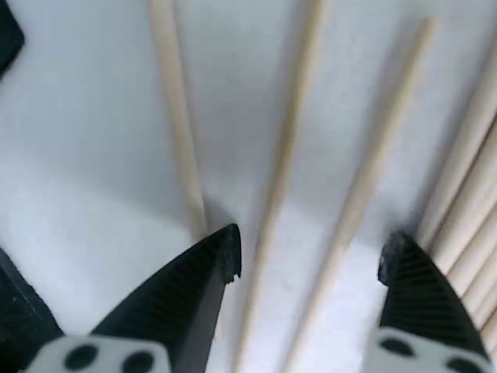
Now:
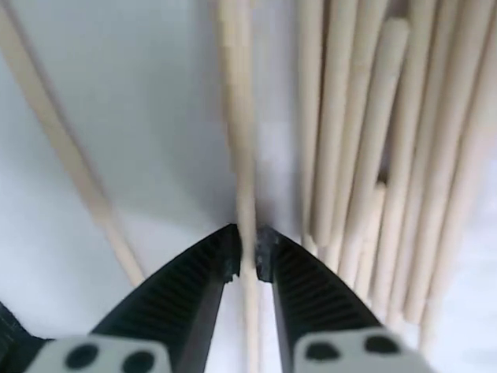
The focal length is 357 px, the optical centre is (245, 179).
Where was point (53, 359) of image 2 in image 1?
on the gripper
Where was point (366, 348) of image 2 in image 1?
on the gripper
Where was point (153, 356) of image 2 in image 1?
on the gripper
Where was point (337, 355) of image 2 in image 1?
on the gripper
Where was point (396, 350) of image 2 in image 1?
on the gripper
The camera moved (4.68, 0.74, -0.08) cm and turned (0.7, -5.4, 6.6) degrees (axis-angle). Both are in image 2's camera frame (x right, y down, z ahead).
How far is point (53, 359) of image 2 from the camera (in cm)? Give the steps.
Match in image 1: it moves with the camera, so can't triangulate
Estimated depth: about 7.1 cm
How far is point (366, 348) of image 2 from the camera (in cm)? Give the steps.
Match in image 1: it moves with the camera, so can't triangulate
Estimated depth: about 7.4 cm
